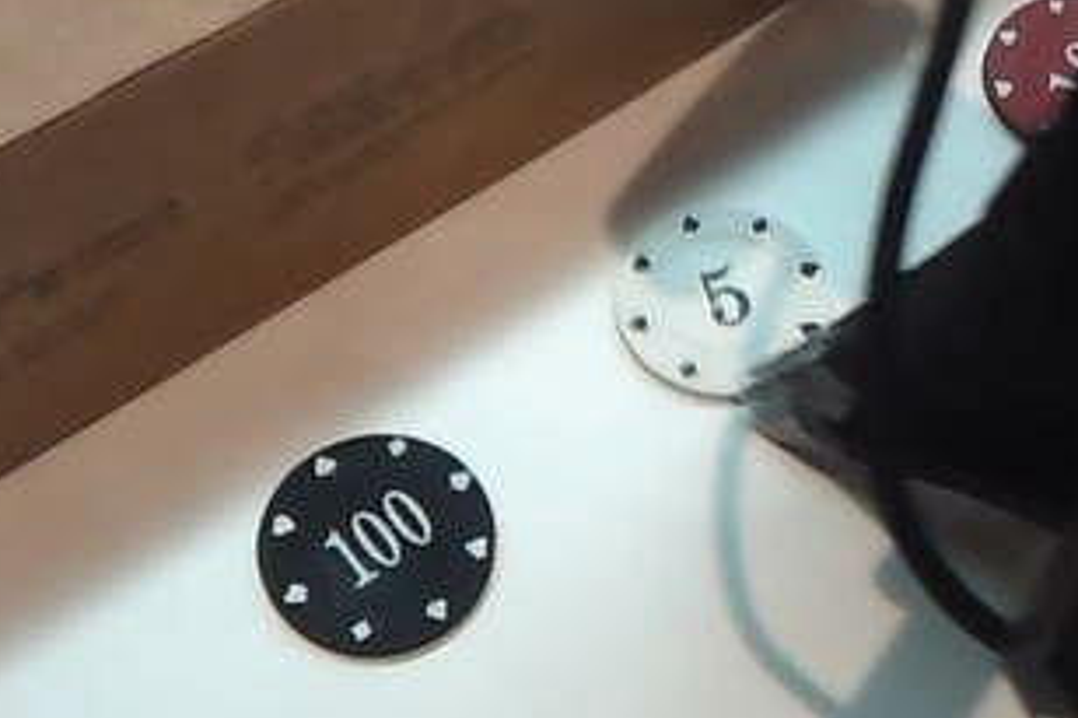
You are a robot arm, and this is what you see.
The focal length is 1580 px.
> From the viewpoint of someone looking out from the camera, is the red chip at column 1051, row 36 on their right or left?
right
> Shifting the white chip at column 715, row 292 which way, left or right in the camera view, would widen the horizontal gap between it and the black chip at column 383, row 520?
right
> Scanning the picture left to right like English text, which would you reach first, the white chip at column 715, row 292 or the red chip at column 1051, row 36?
the white chip
> Suppose the wrist-camera picture is spun 180 degrees. Of the black chip at column 383, row 520 or the red chip at column 1051, row 36, which ends up closer to the image's top?
the black chip
